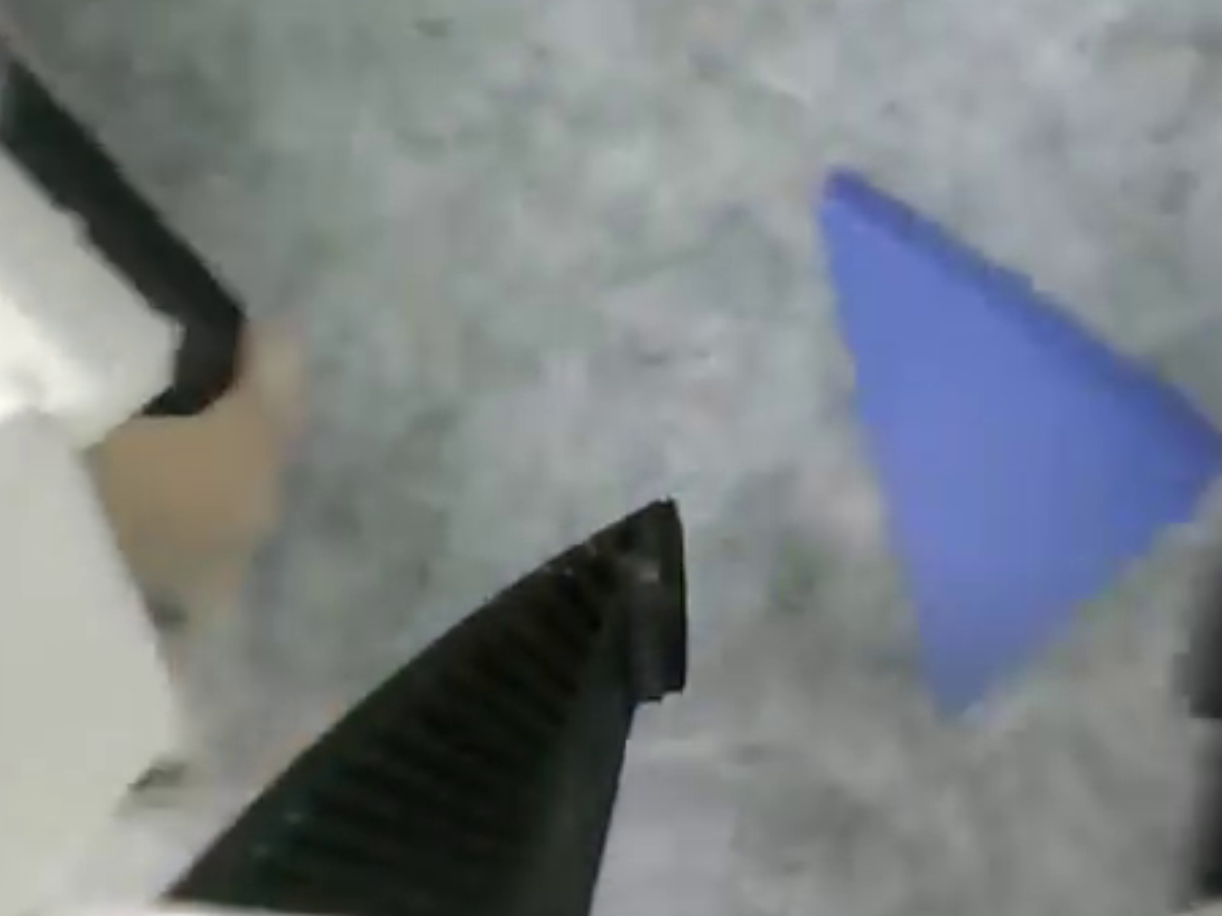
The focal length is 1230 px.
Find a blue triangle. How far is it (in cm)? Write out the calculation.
Location: (1036, 456)
Edge pixels: (836, 291), (1099, 590)
Apparent size = sqrt((1099 - 836)^2 + (590 - 291)^2) = 398 px
Actual size ≈ 4.9 cm
Distance from the camera = focal length * actual size / apparent size = 1230 * 4.9 / 398 = 15.1 cm
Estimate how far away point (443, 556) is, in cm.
17.3
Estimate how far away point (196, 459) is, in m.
0.173
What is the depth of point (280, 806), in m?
0.085
